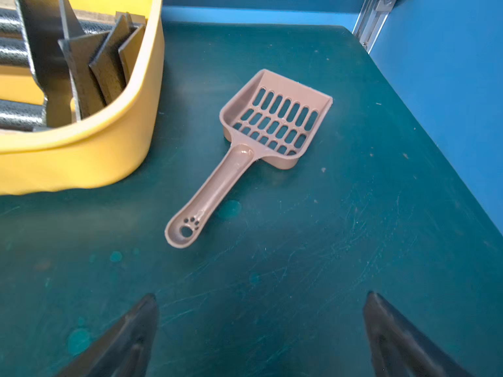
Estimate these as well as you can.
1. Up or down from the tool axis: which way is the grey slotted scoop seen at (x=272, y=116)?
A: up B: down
A
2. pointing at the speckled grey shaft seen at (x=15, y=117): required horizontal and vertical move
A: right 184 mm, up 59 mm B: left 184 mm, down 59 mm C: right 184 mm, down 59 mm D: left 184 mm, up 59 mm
D
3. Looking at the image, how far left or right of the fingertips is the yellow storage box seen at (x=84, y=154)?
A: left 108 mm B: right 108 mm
A
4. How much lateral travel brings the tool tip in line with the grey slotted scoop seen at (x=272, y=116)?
Right 17 mm.
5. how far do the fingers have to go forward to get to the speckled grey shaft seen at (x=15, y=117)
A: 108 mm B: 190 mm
A
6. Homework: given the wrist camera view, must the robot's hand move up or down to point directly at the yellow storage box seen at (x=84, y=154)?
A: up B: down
A
